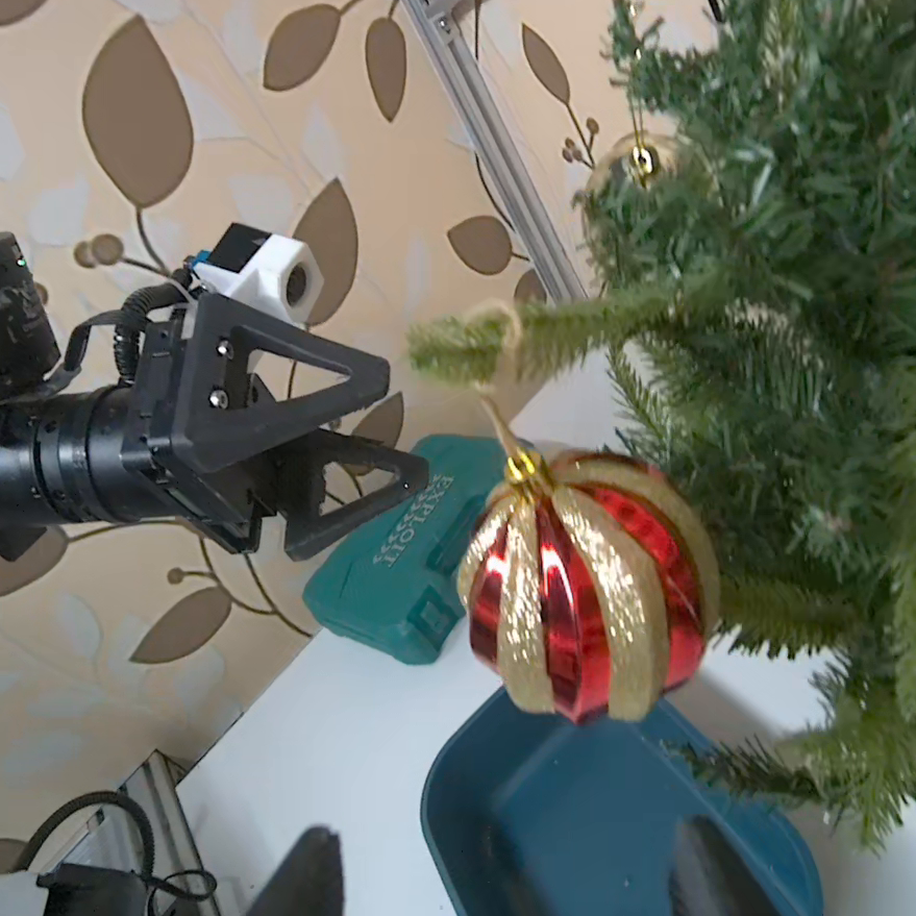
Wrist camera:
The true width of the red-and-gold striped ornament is 7cm.
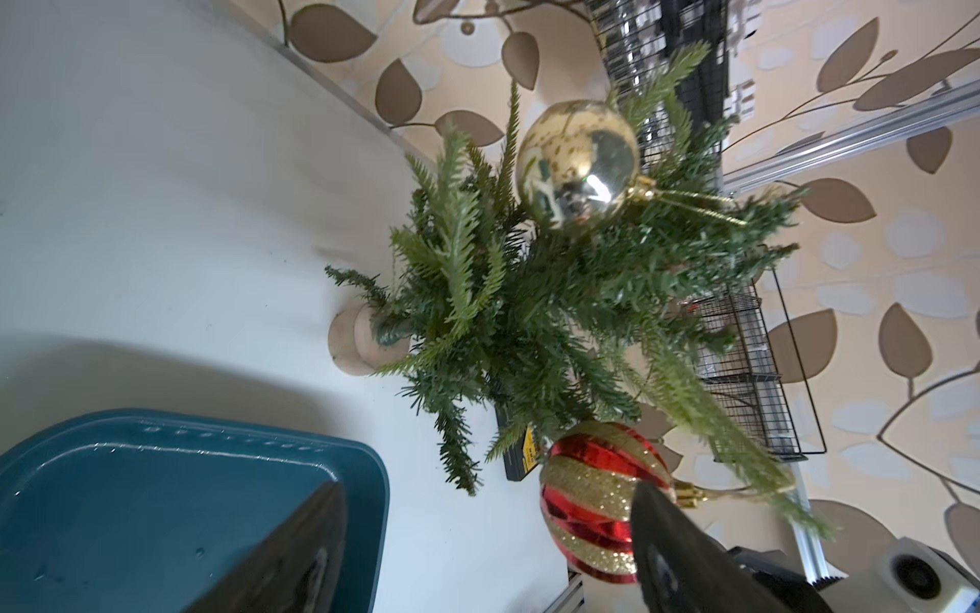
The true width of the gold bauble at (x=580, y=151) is 6cm.
